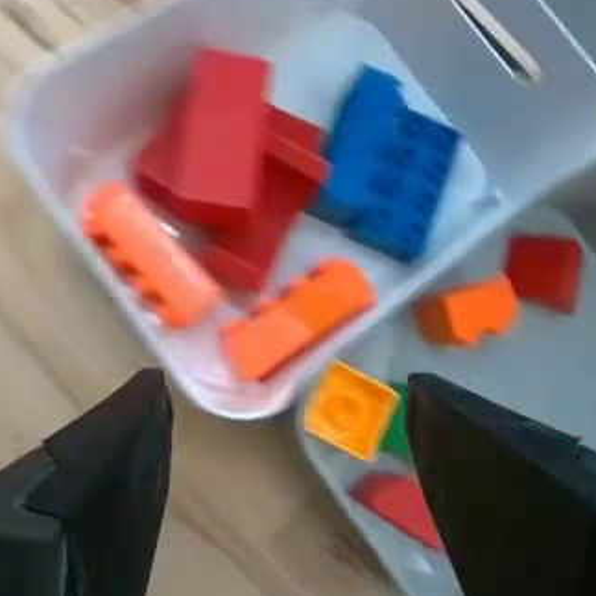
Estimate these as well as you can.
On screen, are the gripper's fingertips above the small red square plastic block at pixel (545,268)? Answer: no
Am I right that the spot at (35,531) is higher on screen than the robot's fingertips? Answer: no
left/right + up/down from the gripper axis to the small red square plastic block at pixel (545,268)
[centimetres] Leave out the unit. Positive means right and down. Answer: 13, 3
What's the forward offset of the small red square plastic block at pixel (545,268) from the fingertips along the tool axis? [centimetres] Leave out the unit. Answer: 17
